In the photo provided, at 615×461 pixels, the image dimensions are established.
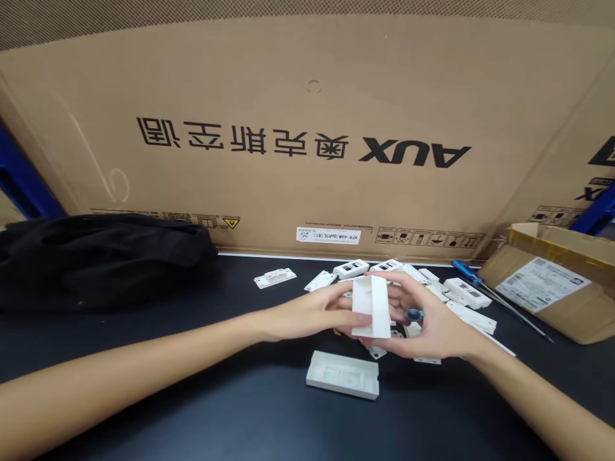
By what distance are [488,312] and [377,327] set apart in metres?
0.344

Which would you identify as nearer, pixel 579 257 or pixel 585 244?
pixel 579 257

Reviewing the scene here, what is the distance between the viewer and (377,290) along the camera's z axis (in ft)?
0.711

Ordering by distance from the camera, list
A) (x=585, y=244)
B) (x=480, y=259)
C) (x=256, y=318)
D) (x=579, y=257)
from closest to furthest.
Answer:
(x=256, y=318)
(x=579, y=257)
(x=585, y=244)
(x=480, y=259)

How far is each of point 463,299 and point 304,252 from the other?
1.123 ft

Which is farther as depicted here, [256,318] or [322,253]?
[322,253]

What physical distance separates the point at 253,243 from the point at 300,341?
0.277 metres

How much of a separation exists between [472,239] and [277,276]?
18.13 inches

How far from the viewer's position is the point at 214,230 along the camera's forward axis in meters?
0.480

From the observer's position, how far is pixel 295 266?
0.467 m

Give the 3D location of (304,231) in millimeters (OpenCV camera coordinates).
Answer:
(-5, 5, 461)

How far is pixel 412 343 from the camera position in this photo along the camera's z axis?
0.188 meters

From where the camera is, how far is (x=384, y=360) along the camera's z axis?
26.2 centimetres

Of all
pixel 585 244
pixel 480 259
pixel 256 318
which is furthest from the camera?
pixel 480 259

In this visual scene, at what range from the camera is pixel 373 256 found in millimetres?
487

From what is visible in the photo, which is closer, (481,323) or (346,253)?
(481,323)

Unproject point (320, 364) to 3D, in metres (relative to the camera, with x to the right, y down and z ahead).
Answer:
(0.017, 0.216, 0.248)

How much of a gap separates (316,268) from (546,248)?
0.422m

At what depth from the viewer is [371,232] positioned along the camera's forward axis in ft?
1.485

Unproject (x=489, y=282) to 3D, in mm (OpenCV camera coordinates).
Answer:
(398, 151, 410)

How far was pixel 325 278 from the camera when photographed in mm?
422

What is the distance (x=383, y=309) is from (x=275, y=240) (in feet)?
1.047

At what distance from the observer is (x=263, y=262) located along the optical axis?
18.49 inches
